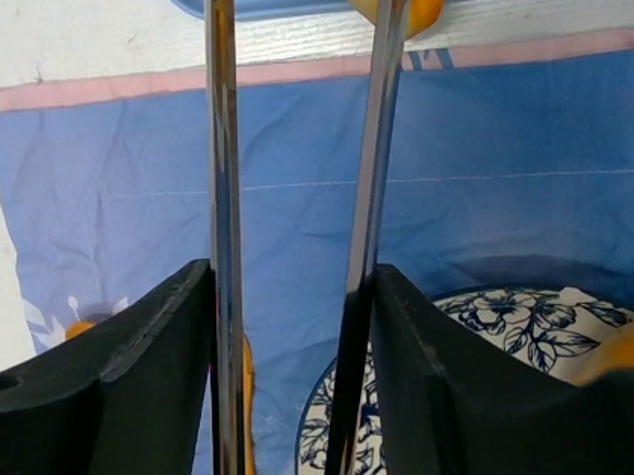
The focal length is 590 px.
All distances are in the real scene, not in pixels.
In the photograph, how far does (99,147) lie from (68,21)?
0.06 metres

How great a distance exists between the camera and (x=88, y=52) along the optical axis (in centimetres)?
28.9

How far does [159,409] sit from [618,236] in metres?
0.21

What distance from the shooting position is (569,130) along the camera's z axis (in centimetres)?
24.0

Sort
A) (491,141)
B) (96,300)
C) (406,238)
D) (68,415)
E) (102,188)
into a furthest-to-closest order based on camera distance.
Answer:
(96,300)
(102,188)
(406,238)
(491,141)
(68,415)

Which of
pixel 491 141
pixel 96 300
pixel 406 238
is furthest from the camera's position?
pixel 96 300

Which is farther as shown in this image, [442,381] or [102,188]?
[102,188]

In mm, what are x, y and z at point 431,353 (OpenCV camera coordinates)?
(17, 17, 89)

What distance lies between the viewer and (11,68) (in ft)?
1.00

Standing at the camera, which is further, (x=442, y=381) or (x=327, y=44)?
(x=327, y=44)

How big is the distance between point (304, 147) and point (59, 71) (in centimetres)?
13.6

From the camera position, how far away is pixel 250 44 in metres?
0.27

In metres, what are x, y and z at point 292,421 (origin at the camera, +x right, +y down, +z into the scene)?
(-0.013, 0.097, 0.320)

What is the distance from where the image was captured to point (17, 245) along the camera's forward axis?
335mm

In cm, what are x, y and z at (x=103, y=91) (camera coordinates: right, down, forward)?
(-10.7, -7.3, 29.3)

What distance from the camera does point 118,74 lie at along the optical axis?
28.8cm

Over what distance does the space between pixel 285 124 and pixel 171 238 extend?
0.09 metres

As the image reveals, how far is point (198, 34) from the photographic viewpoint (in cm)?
27.1

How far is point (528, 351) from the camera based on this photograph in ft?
0.88

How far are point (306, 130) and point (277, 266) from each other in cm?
7.0

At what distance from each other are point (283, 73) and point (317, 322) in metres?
0.12

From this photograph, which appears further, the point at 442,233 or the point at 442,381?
the point at 442,233

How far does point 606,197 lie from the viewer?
244mm
